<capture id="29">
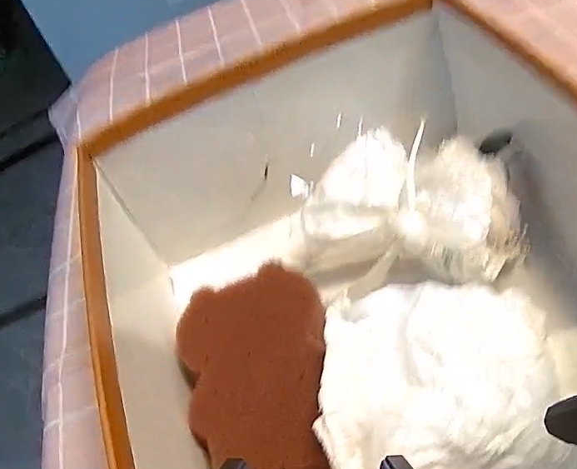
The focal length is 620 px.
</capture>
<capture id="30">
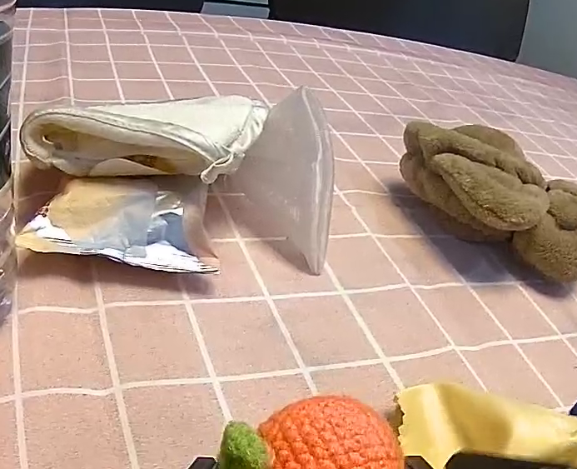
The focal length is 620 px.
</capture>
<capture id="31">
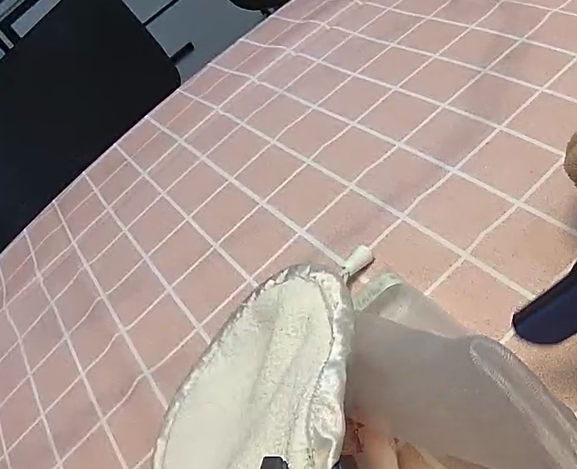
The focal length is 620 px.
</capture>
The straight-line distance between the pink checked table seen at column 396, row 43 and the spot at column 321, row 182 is 0.142 metres.
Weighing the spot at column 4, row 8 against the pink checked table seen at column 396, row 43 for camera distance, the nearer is the pink checked table seen at column 396, row 43.
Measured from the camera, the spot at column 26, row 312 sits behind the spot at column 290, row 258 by 0.116 metres.
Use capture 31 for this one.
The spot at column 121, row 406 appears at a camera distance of 0.331 metres.
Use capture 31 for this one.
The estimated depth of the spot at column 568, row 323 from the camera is 0.166 metres.
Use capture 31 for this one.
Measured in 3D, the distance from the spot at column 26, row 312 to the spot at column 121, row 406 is 0.171 metres.
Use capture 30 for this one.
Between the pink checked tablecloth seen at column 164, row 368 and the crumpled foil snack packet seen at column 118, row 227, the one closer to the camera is the pink checked tablecloth.
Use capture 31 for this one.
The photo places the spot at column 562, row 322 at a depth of 0.166 metres.
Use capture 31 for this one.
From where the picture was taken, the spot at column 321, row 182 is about 0.371 metres away.
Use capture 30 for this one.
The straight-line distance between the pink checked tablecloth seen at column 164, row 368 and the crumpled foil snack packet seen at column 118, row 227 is 0.073 metres.
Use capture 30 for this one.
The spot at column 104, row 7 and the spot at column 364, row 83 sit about 0.341 metres from each other.
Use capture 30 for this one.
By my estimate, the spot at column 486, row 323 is 0.310 metres from the camera.
